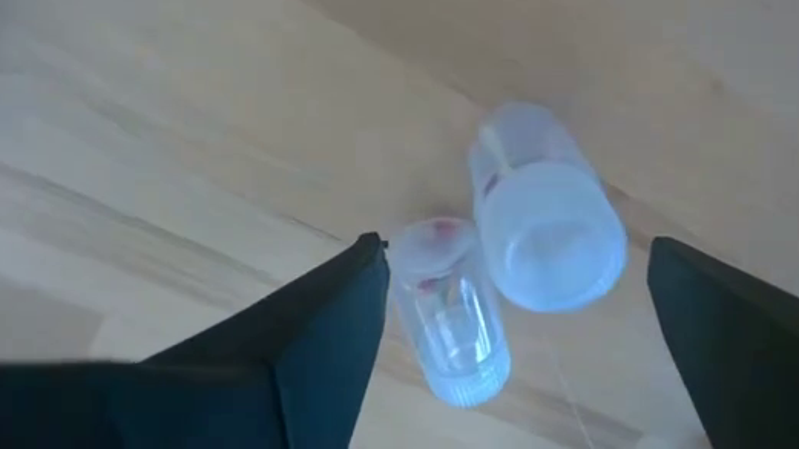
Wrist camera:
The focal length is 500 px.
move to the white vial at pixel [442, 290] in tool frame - Left by 23mm, down by 44mm, forward by 54mm
